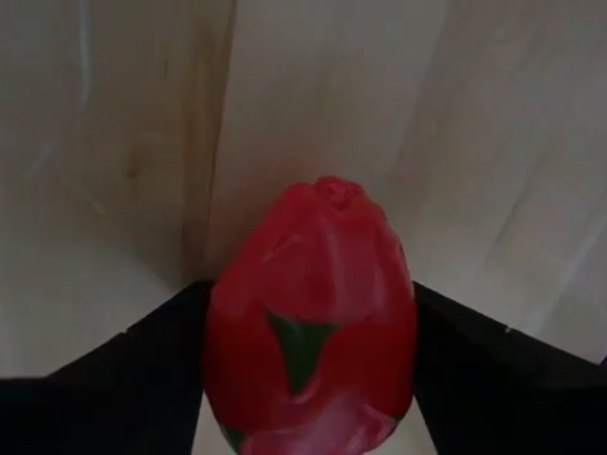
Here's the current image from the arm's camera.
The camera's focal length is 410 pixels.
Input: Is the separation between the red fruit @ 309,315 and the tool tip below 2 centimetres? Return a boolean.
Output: false
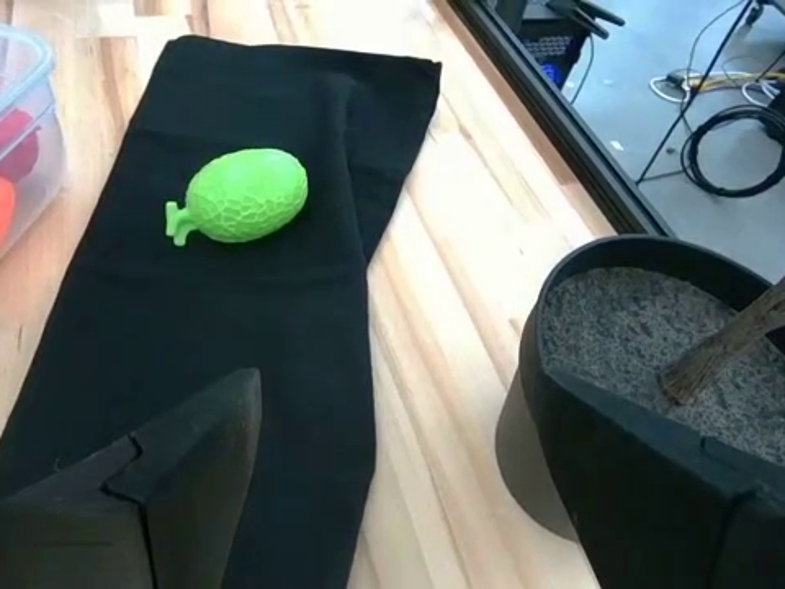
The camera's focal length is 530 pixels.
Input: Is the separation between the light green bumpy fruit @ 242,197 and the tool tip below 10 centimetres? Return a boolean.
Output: false
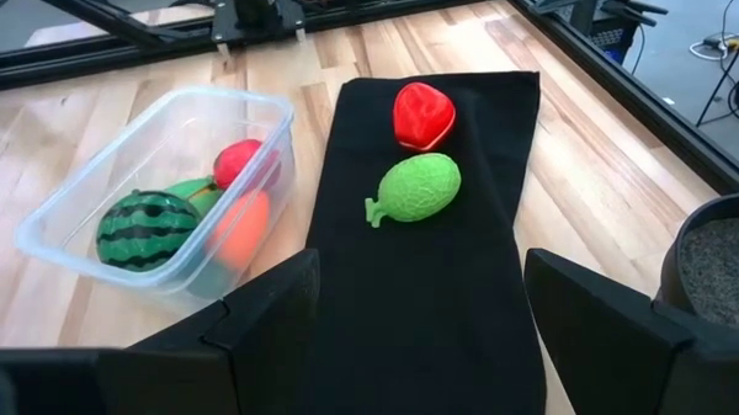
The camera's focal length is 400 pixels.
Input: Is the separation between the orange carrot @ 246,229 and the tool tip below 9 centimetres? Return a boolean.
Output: false
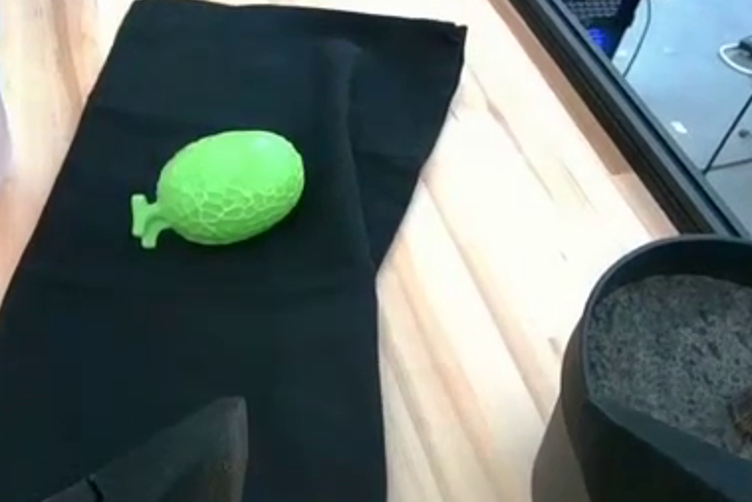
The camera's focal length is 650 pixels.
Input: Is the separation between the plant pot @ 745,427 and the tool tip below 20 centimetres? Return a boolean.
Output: true
